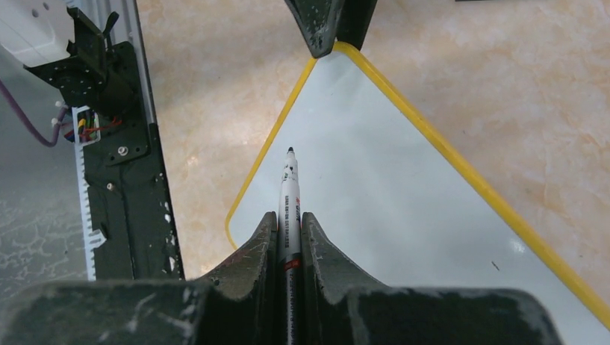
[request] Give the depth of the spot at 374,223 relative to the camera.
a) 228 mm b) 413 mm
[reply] a
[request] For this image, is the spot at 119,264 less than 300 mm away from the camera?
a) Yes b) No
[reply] b
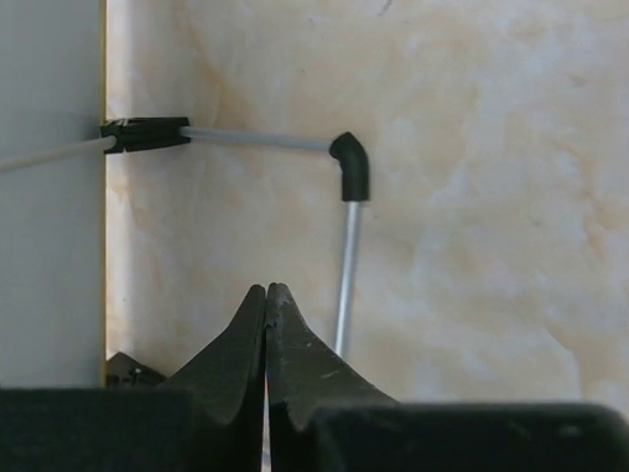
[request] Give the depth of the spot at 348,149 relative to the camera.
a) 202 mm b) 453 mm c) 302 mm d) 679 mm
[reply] a
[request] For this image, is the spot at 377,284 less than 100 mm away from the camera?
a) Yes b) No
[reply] b
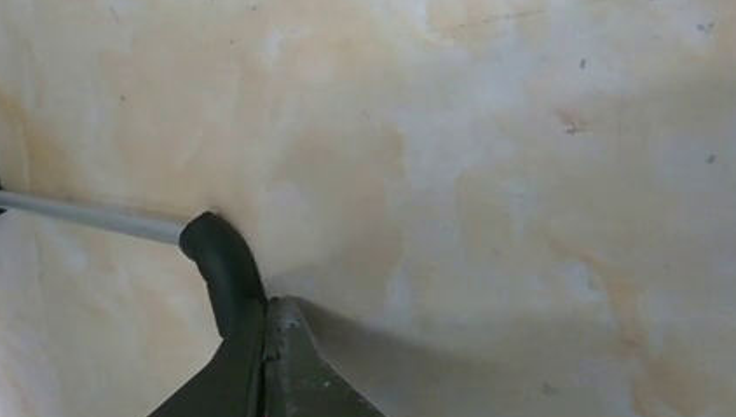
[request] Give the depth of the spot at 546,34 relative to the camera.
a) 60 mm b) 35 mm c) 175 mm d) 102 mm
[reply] d
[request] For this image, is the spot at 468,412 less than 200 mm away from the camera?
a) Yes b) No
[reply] a
